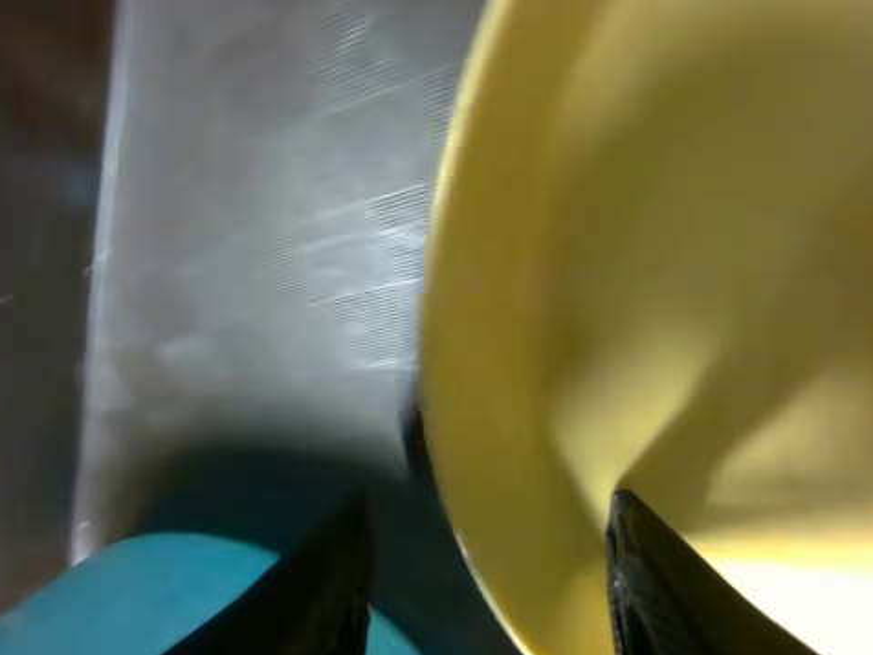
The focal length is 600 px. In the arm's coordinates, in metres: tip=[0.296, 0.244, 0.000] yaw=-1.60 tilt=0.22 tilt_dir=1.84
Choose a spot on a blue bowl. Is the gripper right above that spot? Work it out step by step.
Blue bowl: pixel (171, 597)
Spot straight below the gripper: (475, 546)
Gap right in the image ≈ -0.059 m
Gap up in the image ≈ -0.025 m
Image right, in the arm's axes = (cos(yaw), sin(yaw)) = (cos(-1.60), sin(-1.60)) = (-0.029, -1.000)
Image up, in the arm's axes = (-sin(yaw), cos(yaw)) = (1.000, -0.029)
Move = gap right · image right + gap up · image up = -0.059 · (-0.029, -1.000) + (-0.025) · (1.000, -0.029) = (-0.023, 0.060) m
Target = tip + move = (0.296, 0.244) + (-0.023, 0.060) = (0.273, 0.304) m
Length of the move = √((-0.023)² + 0.060²) = 0.064 m
Lined up (within 0.02 m)? 0.064 ≥ 0.02, so no
